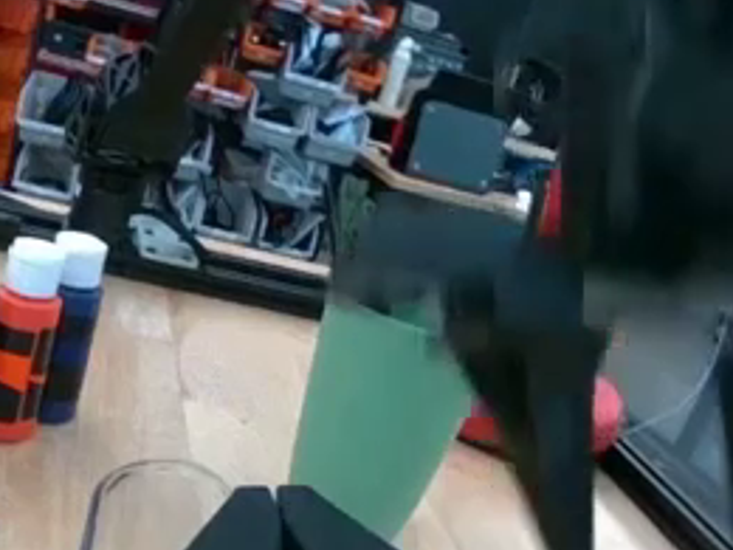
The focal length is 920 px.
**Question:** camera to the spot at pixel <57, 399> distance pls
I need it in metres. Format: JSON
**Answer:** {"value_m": 0.456}

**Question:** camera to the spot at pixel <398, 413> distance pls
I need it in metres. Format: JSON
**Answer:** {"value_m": 0.416}

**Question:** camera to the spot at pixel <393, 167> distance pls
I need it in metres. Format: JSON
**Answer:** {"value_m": 2.321}

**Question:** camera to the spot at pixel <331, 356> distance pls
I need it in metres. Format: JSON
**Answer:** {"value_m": 0.425}

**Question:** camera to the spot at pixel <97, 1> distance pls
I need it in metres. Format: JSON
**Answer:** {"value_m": 2.179}

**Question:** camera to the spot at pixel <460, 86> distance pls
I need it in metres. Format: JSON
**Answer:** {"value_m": 2.282}

